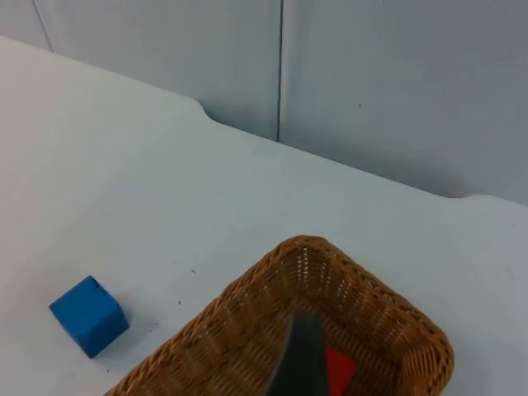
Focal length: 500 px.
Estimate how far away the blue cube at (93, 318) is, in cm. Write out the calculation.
True size ≈ 6.6 cm
Opposite edges: (69, 290), (112, 340)
Size in the image = √((112 − 69)² + (340 − 290)²) = 66 px
Distance = focal length × true size ÷ size in the image = 500 × 6.6 ÷ 66 = 50.0 cm
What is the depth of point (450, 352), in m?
0.442
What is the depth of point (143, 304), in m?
0.545
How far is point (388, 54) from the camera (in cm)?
55.6
